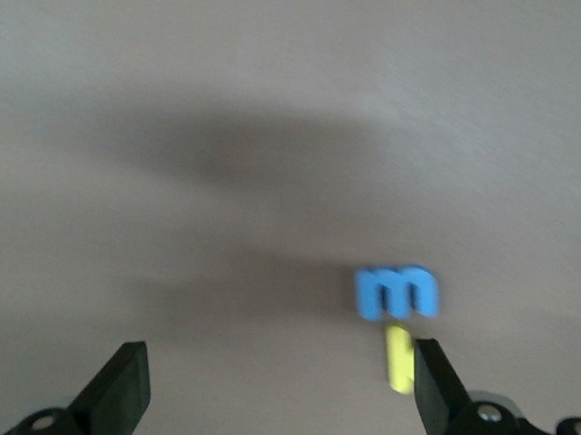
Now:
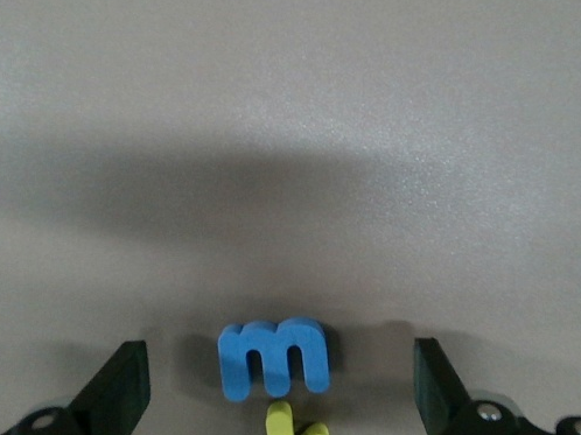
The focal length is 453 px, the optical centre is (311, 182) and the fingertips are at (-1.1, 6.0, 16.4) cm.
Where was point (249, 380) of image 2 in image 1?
[379, 306]
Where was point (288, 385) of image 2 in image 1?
[407, 311]
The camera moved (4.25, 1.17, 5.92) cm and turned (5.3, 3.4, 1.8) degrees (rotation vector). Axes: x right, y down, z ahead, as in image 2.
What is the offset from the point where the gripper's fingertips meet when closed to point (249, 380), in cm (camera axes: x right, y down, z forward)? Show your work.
Same point in image 1: (379, 306)
Lens distortion: small
Corrected for the turn = (379, 306) rotated by (-5.3, -3.4, -1.8) degrees = (358, 349)
Parallax in x = 358 - 249 = 109 px
Pixels from centre = 358 - 311 = 47 px
Depth = (focal length * move right - pixels from centre * move ahead) / parallax = (453 * 4.25 - 47 * 5.92) / 109 = (1925.25 - 278.24) / 109 = 1647.01 / 109 = 15.1 cm
Right of the camera = (x - centre x) * depth / focal length = (249 - 311) * 15.1 / 453 = -2.1 cm
Down from the camera = (y - centre y) * depth / focal length = (380 - 182) * 15.1 / 453 = 6.6 cm
Offset = (right, down, depth) - fingertips = (-2.1, 6.6, 15.1) - (-1.1, 6.0, 16.4) = (-1.0, 0.6, -1.3) cm
Would closing now pinch that exact spot? yes
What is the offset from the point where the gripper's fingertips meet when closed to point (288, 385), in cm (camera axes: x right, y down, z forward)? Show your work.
Same point in image 1: (407, 311)
Lens distortion: small
Corrected for the turn = (407, 311) rotated by (-5.3, -3.4, -1.8) degrees = (386, 353)
Parallax in x = 386 - 288 = 98 px
Pixels from centre = 386 - 311 = 75 px
Depth = (focal length * move right - pixels from centre * move ahead) / parallax = (453 * 4.25 - 75 * 5.92) / 98 = (1925.25 - 444) / 98 = 1481.25 / 98 = 15.1 cm
Right of the camera = (x - centre x) * depth / focal length = (288 - 311) * 15.1 / 453 = -0.8 cm
Down from the camera = (y - centre y) * depth / focal length = (385 - 182) * 15.1 / 453 = 6.8 cm
Offset = (right, down, depth) - fingertips = (-0.8, 6.8, 15.1) - (-1.1, 6.0, 16.4) = (0.3, 0.8, -1.3) cm
Would closing now pinch that exact spot? yes
